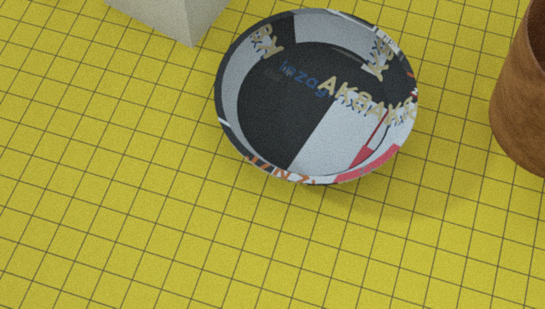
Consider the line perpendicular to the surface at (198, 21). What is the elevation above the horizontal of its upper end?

0 deg

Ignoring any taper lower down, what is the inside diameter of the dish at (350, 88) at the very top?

9cm

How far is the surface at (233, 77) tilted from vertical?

27 deg

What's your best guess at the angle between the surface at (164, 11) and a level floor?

90 deg

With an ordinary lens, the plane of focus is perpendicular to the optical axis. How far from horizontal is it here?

26 deg

